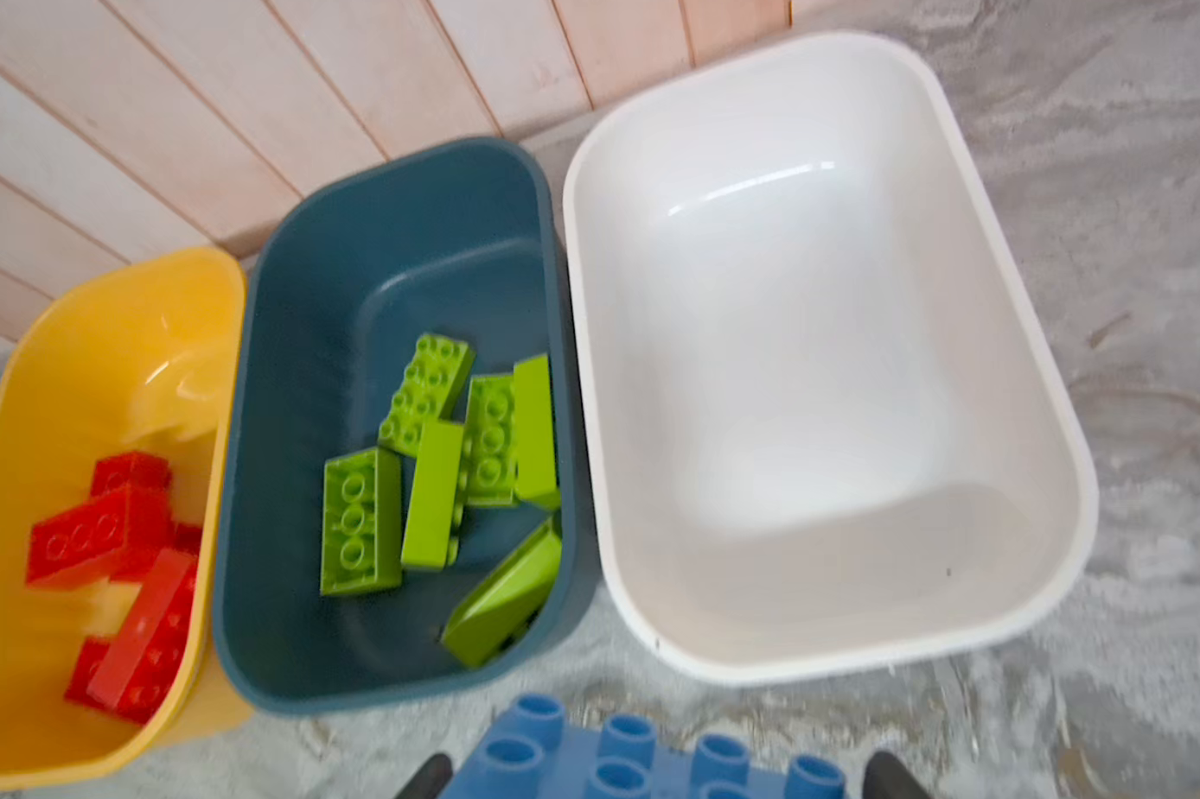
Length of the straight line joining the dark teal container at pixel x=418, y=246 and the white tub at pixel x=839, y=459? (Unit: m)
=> 0.266 meters
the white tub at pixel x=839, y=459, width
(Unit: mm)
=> 166 millimeters
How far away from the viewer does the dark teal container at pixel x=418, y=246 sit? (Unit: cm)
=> 34.4 centimeters
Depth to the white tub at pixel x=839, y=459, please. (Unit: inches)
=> 10.6 inches
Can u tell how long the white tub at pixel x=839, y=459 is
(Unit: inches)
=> 9.9 inches
